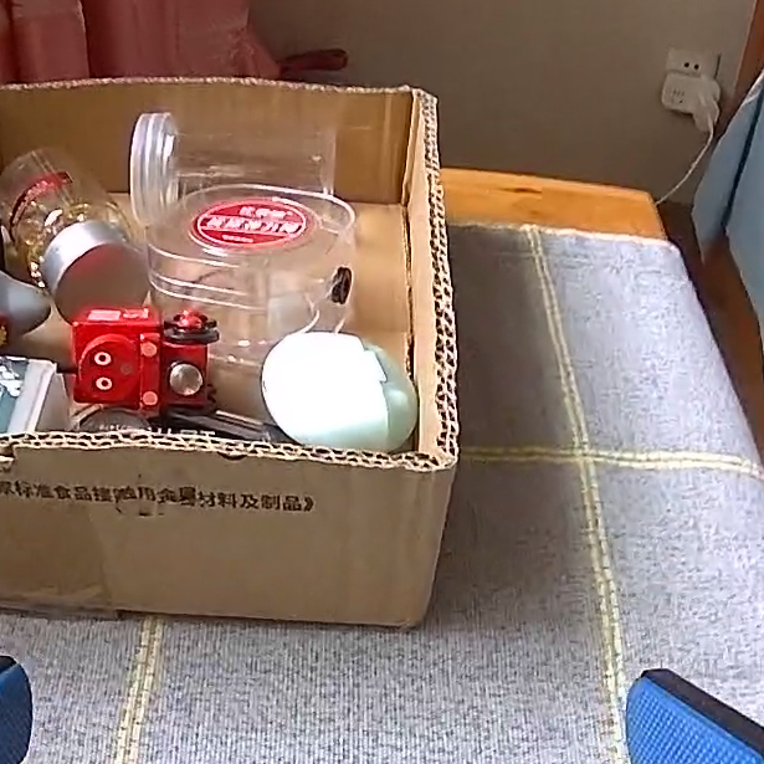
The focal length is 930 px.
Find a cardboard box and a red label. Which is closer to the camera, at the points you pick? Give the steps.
Cardboard box: pixel (27, 522), depth ≈ 25.3 cm
Red label: pixel (235, 224), depth ≈ 34.4 cm
Comparison: 25.3 < 34.4
Answer: cardboard box
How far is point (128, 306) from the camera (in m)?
0.349
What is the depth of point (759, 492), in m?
0.340
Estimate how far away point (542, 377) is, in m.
0.380
